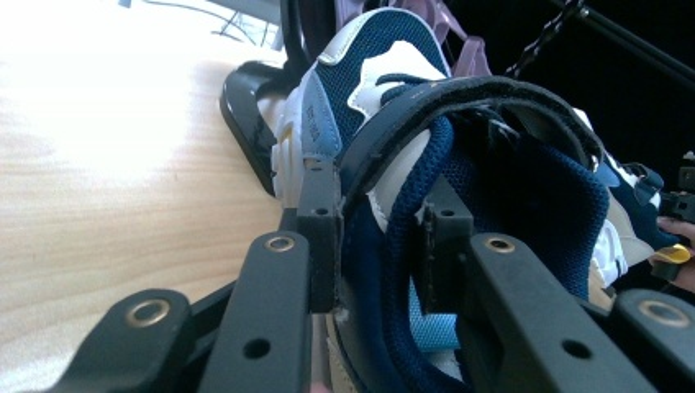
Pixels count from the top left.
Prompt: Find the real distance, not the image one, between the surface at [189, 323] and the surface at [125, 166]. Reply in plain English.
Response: Measured point to point, the surface at [189, 323] and the surface at [125, 166] are 25 centimetres apart.

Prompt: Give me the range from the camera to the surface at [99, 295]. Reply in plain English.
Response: From the viewpoint of this photo, the surface at [99, 295] is 19 centimetres away.

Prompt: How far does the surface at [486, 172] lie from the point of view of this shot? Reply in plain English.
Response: The camera is separated from the surface at [486, 172] by 14 centimetres.

